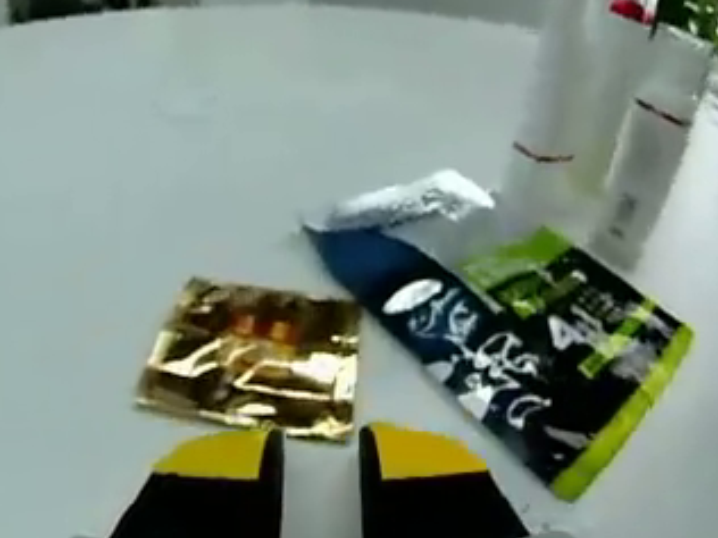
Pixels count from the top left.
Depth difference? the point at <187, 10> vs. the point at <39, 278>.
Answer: 54.9 cm, approximately.
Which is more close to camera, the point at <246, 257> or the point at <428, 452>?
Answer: Pretty sure it's the point at <428, 452>.
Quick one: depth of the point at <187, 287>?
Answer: Roughly 16.8 cm from the viewpoint.
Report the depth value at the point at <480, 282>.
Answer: I'd estimate 18.9 cm.
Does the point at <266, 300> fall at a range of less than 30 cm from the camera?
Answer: Yes
